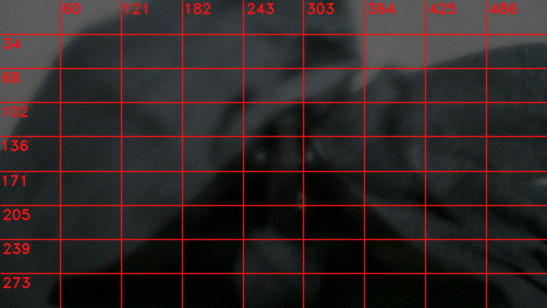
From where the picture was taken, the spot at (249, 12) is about 14.0 centimetres away.
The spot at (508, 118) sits 13.6 centimetres from the camera.
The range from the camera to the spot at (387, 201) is 13.2 centimetres.
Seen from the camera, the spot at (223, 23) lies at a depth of 13.8 centimetres.
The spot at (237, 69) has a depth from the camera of 13.4 centimetres.
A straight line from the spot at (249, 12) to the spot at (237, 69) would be 3.8 centimetres long.
